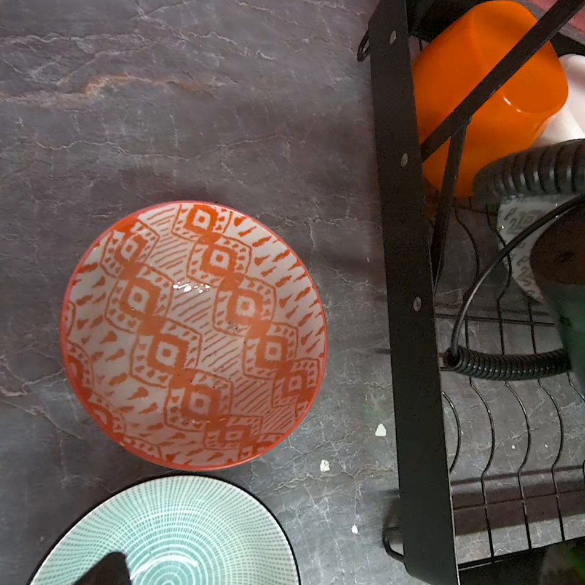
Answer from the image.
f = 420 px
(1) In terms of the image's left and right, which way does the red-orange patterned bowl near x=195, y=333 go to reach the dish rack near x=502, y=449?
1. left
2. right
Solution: 2
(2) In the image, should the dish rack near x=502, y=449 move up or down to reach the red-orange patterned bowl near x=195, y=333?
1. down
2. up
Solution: 2
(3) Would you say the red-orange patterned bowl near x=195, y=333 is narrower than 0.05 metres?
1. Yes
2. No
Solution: 2
